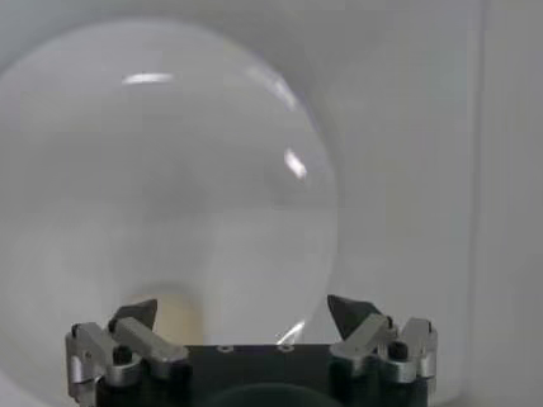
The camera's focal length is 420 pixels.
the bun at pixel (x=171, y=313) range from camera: 34.6cm
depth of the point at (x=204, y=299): 35.9cm
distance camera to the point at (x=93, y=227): 31.3cm
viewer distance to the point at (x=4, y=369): 28.3cm
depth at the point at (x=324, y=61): 40.5cm
